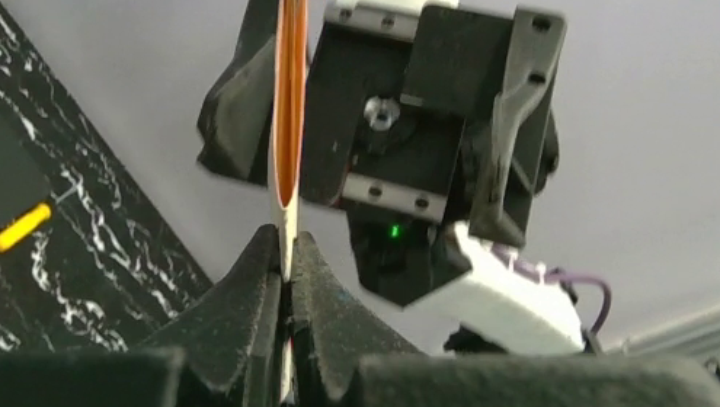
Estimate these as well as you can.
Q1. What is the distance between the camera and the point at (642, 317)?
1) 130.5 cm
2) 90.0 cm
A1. 2

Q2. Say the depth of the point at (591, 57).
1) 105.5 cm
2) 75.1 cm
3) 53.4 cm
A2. 2

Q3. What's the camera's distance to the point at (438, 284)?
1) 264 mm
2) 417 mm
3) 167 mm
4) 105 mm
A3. 2

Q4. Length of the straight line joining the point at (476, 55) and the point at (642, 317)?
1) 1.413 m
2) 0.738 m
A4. 2

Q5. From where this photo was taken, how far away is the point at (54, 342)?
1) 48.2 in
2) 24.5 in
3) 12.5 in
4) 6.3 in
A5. 2

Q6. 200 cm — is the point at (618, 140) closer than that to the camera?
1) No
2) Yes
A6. 2

